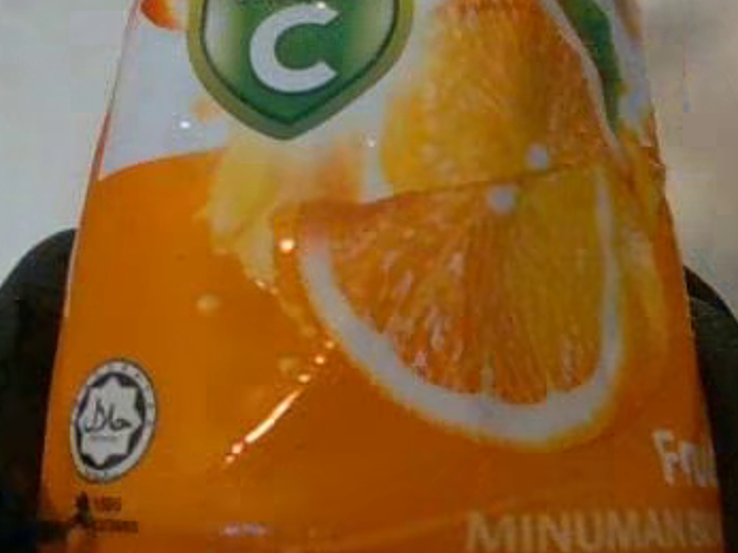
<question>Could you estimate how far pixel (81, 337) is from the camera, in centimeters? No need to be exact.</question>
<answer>Approx. 7 cm</answer>
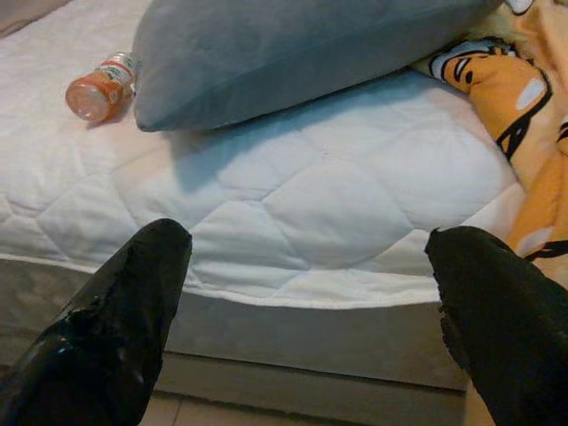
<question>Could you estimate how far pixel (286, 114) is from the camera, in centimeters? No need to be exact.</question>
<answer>Approx. 41 cm</answer>
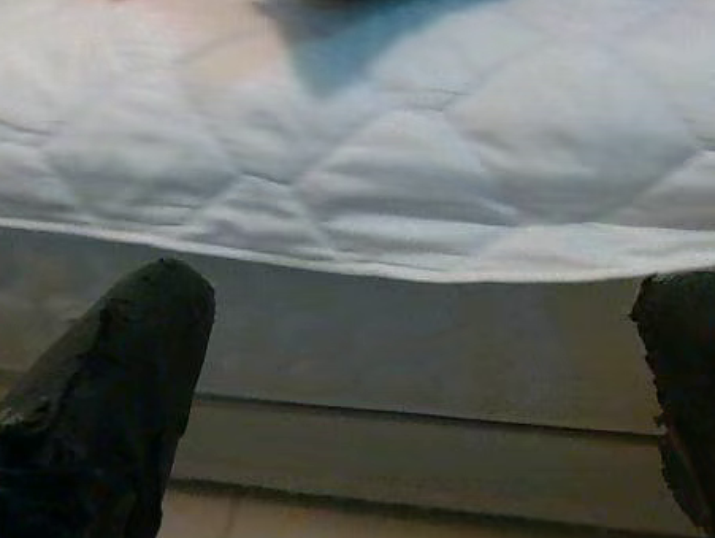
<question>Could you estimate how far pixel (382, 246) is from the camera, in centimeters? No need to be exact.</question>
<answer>Approx. 40 cm</answer>
